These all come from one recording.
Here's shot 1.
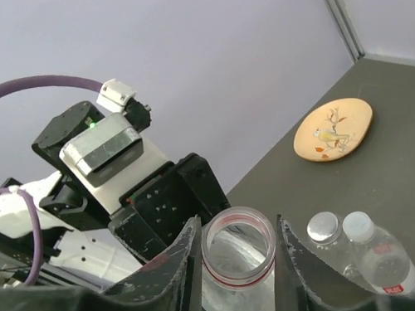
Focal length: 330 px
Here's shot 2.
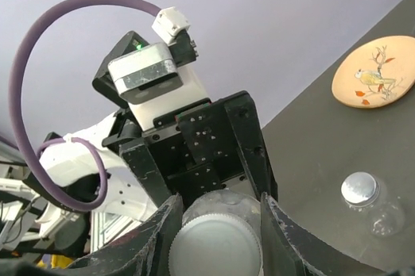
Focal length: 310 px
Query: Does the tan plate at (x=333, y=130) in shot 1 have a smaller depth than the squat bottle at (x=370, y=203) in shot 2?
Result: No.
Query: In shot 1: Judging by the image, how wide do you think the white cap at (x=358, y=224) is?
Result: Around 3.1 centimetres.
